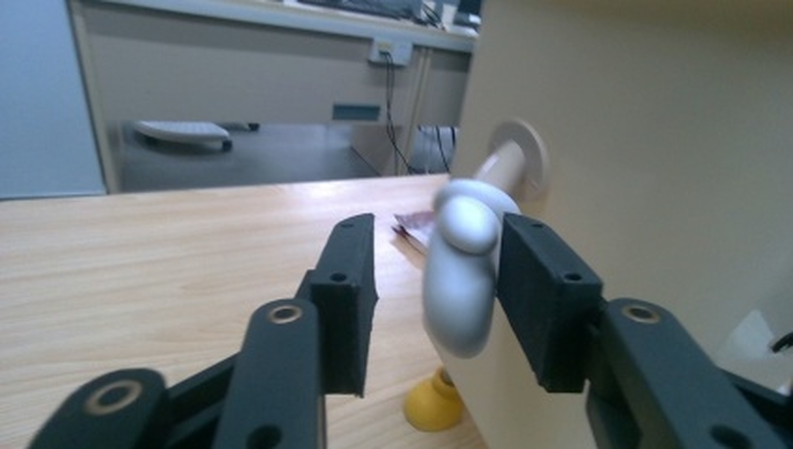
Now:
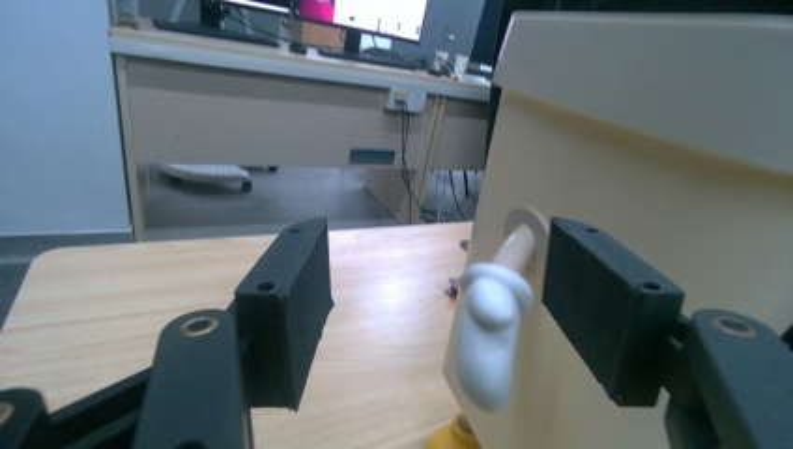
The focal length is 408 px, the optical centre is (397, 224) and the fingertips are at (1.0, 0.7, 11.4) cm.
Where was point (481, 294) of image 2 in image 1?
[457, 214]
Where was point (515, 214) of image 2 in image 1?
[501, 129]
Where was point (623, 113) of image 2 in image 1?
out of view
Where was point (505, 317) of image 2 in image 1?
[485, 239]
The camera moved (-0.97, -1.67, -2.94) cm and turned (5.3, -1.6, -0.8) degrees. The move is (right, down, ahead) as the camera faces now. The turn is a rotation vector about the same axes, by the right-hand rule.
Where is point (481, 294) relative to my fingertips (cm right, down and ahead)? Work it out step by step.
Match in image 1: (457, 214)
Lens distortion: small
Corrected for the turn = (457, 214) rotated by (-5.3, 1.6, 0.8) degrees = (469, 253)
Shift in y = 253 - 294 = -41 px
Pixels from centre = 253 - 224 = 29 px
Depth = (focal length * move down - pixels from centre * move ahead) / shift = (408 * (-1.67) - 29 * (-2.94)) / (-41) = (-681.36 - (-85.26)) / (-41) = -596.1 / (-41) = 14.5 cm
Right of the camera = (x - centre x) * depth / focal length = (481 - 397) * 14.5 / 408 = 3.0 cm
Down from the camera = (y - centre y) * depth / focal length = (294 - 224) * 14.5 / 408 = 2.5 cm
Offset = (right, down, depth) - fingertips = (3.0, 2.5, 14.5) - (1.0, 0.7, 11.4) = (2.0, 1.8, 3.1) cm
If I closed now, would that point be between the fingertips? no
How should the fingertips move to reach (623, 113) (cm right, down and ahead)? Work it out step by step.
Match in image 1: out of view, so can't triangulate
Depth ~ 14.1 cm
Right of the camera = (x - centre x) * depth / focal length = (623 - 397) * 14.1 / 408 = 7.8 cm
Down from the camera = (y - centre y) * depth / focal length = (113 - 224) * 14.1 / 408 = -3.8 cm
Offset = (right, down, depth) - fingertips = (7.8, -3.8, 14.1) - (1.0, 0.7, 11.4) = (6.8, -4.5, 2.7) cm
If I closed now, would that point be between the fingertips? no
